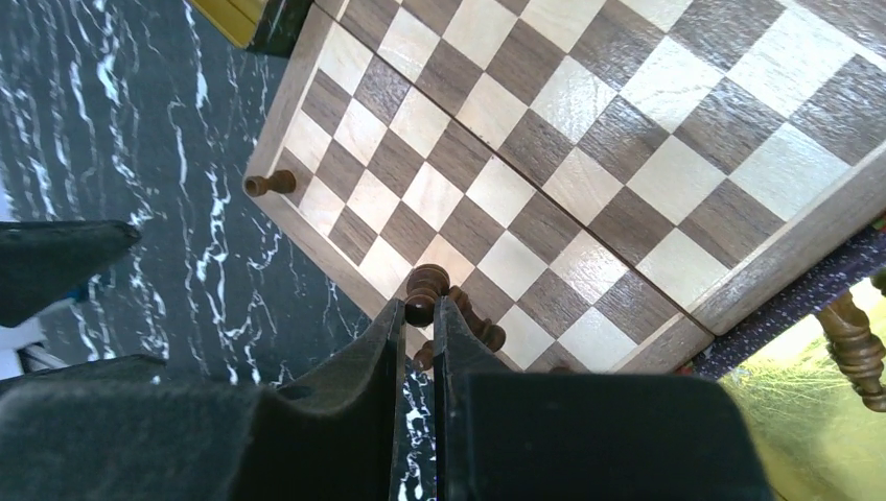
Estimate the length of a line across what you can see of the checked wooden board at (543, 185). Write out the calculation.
Physical size ≈ 28.7 cm
Endpoints: (298, 185), (833, 185)
Apparent size = 833 − 298 = 535 px
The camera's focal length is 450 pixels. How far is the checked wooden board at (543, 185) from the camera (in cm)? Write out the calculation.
Distance from the camera = focal length × physical size / apparent size = 450 × 28.7 / 535 = 24.1 cm
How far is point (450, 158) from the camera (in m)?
0.254
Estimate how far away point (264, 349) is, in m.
0.408
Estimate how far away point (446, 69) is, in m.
0.242
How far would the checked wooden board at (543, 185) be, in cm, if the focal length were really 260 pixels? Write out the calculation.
Distance from the camera = focal length × physical size / apparent size = 260 × 28.7 / 535 = 13.9 cm
